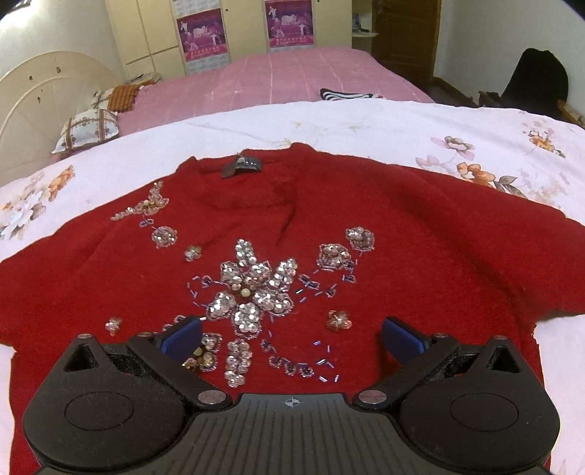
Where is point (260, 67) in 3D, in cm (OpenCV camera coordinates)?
(-17.9, -100.8, 123.1)

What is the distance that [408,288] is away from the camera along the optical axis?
17.0 centimetres

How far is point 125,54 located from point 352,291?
273.7cm

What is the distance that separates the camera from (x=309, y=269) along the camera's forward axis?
0.604ft

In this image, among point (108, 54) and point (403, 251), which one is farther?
point (108, 54)

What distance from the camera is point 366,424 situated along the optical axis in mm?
52

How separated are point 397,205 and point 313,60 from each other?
1.471m

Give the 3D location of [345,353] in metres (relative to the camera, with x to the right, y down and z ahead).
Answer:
(0.030, 0.057, 0.148)

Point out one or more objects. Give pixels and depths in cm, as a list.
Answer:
- dark label (241, 166): 25.7 cm
- pink bed (292, 73): 111.3 cm
- sequin flower (252, 288): 17.8 cm
- red sweater (421, 248): 18.9 cm
- white floral bedspread (366, 120): 31.9 cm

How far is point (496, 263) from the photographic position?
0.170 metres

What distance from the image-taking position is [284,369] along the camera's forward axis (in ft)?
0.476

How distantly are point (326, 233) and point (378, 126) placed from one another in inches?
7.80

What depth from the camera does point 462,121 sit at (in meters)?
0.324

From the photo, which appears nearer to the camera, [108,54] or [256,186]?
[256,186]

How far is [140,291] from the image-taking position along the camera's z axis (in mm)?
183

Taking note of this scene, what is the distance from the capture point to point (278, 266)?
7.33 inches

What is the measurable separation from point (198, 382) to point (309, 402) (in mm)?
32

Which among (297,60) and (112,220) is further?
(297,60)
